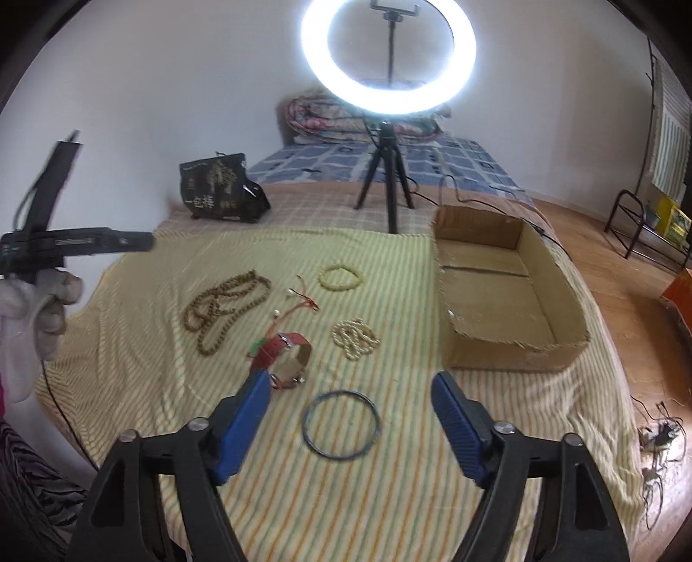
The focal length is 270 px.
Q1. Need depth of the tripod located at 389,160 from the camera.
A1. 400 millimeters.

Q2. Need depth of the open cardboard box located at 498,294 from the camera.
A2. 320 millimeters.

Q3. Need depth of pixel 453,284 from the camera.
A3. 336 millimeters.

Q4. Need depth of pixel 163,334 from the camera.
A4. 304 millimeters.

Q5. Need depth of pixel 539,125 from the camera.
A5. 1068 millimeters.

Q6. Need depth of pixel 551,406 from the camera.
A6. 208 millimeters.

